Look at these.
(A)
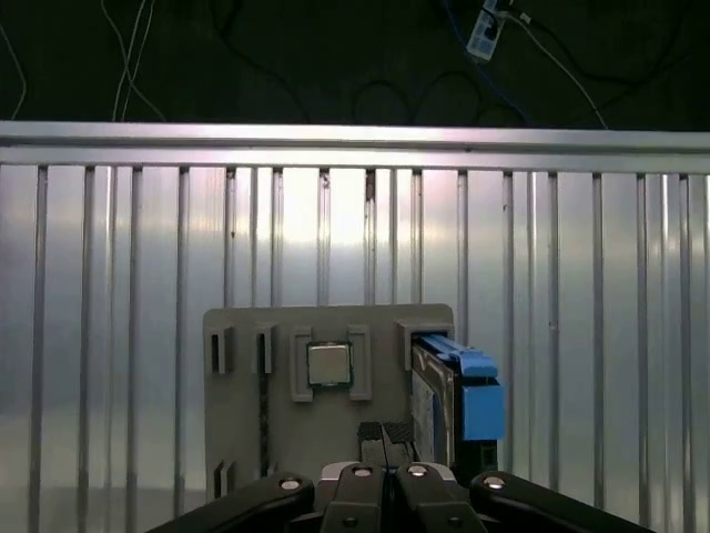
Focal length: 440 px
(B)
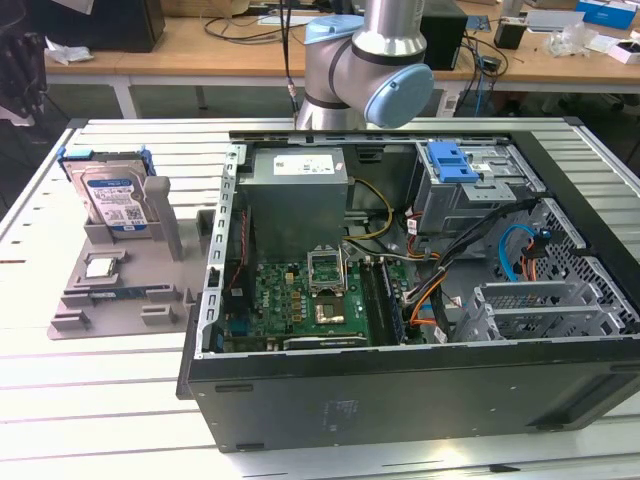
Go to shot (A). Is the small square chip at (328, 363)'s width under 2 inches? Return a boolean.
True
